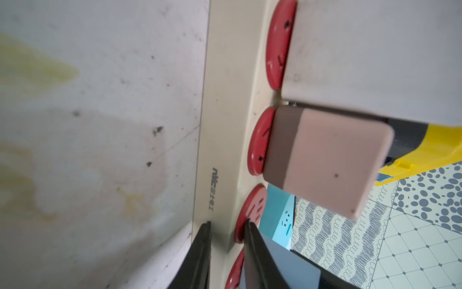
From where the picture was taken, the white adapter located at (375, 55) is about 5.6 centimetres away.
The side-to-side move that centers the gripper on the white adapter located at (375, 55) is 5.1 centimetres to the right.
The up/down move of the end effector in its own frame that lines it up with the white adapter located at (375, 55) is 8.7 centimetres up.
